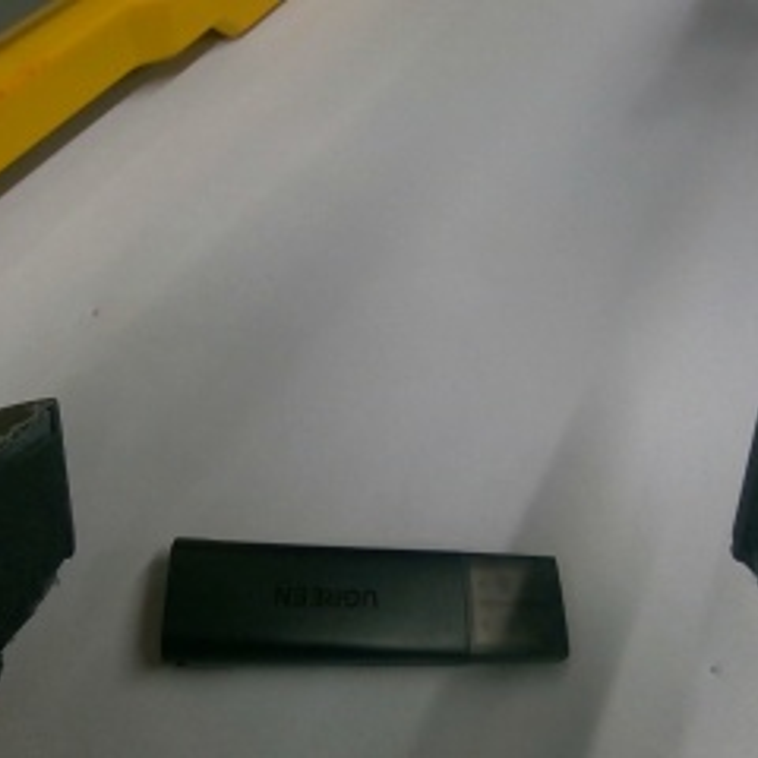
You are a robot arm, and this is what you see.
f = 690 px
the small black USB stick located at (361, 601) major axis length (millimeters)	61
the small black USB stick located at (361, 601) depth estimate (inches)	4
